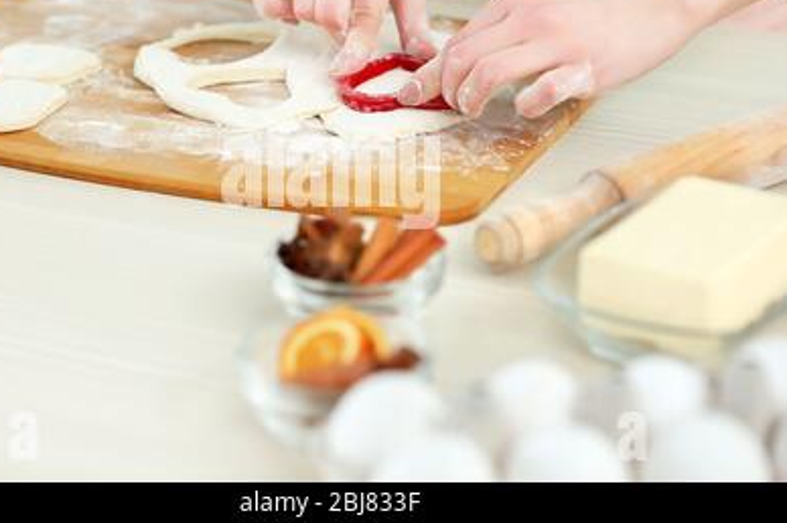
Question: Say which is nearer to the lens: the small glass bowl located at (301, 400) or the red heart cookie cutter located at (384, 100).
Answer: small glass bowl

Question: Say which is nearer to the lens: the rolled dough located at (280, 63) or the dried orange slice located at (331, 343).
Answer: dried orange slice

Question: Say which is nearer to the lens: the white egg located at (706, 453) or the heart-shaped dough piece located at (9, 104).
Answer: white egg

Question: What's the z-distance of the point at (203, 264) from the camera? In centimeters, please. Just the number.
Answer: 125.8

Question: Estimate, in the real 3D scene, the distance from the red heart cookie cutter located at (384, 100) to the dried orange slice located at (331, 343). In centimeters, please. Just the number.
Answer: 37.5

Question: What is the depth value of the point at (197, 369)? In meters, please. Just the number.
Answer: 1.150

